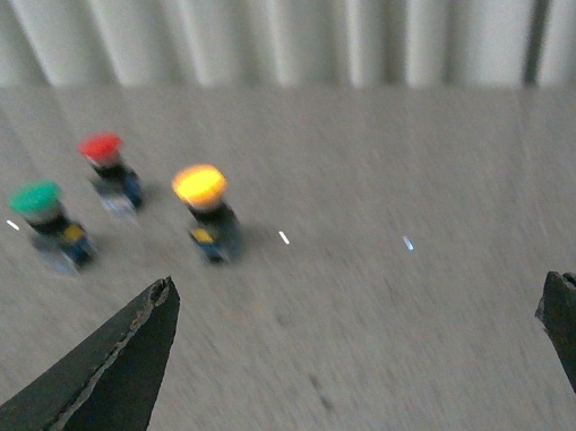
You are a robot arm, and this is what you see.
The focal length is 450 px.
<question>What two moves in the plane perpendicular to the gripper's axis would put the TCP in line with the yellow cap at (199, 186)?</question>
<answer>4in left, 4in down</answer>
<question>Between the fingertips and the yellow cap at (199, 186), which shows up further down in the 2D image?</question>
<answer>the fingertips</answer>
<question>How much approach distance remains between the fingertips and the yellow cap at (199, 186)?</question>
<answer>9in</answer>
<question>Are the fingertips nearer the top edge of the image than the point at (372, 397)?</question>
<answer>yes</answer>
